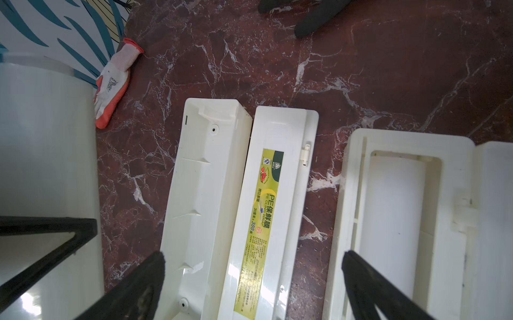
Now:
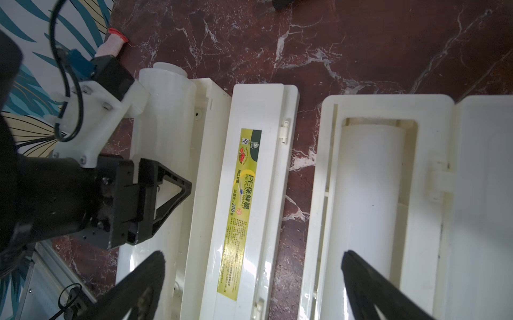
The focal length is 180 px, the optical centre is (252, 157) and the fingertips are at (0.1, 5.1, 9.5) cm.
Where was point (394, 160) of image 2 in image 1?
[417, 191]
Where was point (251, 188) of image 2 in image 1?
[272, 207]
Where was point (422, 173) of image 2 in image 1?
[446, 206]
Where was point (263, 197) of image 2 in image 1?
[284, 217]
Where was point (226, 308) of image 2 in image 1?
out of view
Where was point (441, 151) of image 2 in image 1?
[465, 188]
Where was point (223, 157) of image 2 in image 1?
[244, 174]
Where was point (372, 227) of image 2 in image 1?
[398, 253]
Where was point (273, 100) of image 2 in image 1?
[296, 124]
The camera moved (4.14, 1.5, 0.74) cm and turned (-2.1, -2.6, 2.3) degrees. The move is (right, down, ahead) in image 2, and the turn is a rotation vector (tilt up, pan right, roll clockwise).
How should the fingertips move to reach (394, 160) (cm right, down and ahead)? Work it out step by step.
In image 1: (417, 191)
Lens distortion: small
Corrected for the turn = (417, 191) rotated by (2.1, 2.6, -2.3) degrees = (433, 179)
Disparity in x = 433 − 394 = 39 px
Pixels from centre = 433 − 252 = 181 px
Depth = (focal length × move right − pixels from centre × move ahead) / disparity = (180 × 4.14 − 181 × 0.74) / 39 = (745.2 − 133.94) / 39 = 611.26 / 39 = 15.7 cm
Right of the camera = (x − centre x) × depth / focal length = (394 − 252) × 15.7 / 180 = 12.4 cm
Down from the camera = (y − centre y) × depth / focal length = (160 − 157) × 15.7 / 180 = 0.3 cm
Offset = (right, down, depth) − fingertips = (12.4, 0.3, 15.7) − (0.1, 5.1, 9.5) = (12.3, -4.8, 6.2) cm
Between the fingers? no
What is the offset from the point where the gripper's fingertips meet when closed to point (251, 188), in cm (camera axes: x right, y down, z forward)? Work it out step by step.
In image 1: (272, 207)
Lens distortion: small
Corrected for the turn = (272, 207) rotated by (2.1, 2.6, -2.3) degrees = (282, 199)
Disparity in x = 282 − 251 = 31 px
Pixels from centre = 282 − 252 = 30 px
Depth = (focal length × move right − pixels from centre × move ahead) / disparity = (180 × 4.14 − 30 × 0.74) / 31 = (745.2 − 22.2) / 31 = 723 / 31 = 23.3 cm
Right of the camera ≈ -0.1 cm
Down from the camera ≈ 3.7 cm
Offset = (right, down, depth) − fingertips = (-0.1, 3.7, 23.3) − (0.1, 5.1, 9.5) = (-0.2, -1.4, 13.8) cm
Between the fingers? no
